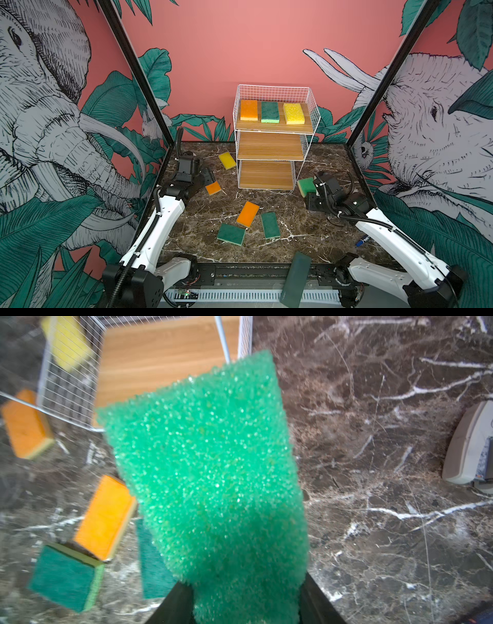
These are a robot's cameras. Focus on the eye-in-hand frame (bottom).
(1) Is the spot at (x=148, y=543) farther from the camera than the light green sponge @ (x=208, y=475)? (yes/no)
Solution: Yes
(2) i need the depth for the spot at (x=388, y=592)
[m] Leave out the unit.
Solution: 0.24
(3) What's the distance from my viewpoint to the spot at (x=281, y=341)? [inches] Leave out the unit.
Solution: 12
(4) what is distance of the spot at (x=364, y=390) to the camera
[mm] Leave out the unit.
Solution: 269
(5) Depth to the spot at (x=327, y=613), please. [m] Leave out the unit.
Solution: 0.06
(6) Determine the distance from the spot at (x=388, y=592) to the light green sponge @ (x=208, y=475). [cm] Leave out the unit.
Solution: 31
